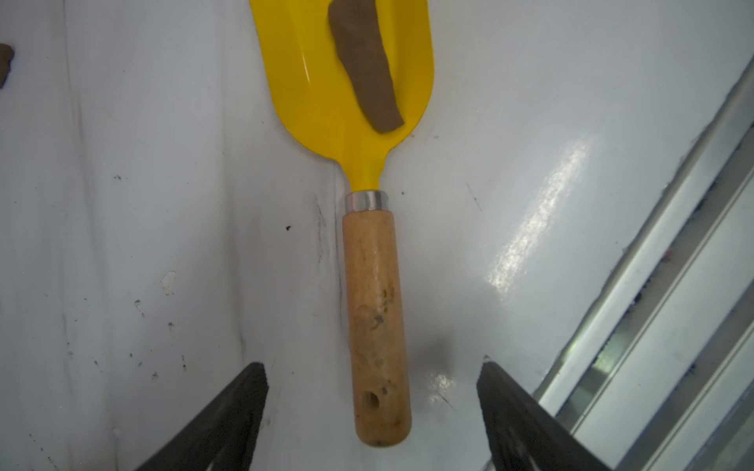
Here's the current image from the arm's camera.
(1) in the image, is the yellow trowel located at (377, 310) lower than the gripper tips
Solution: No.
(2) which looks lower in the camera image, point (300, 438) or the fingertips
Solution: Point (300, 438) is lower in the camera image.
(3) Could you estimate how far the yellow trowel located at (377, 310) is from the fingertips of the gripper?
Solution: Close to 23 mm.
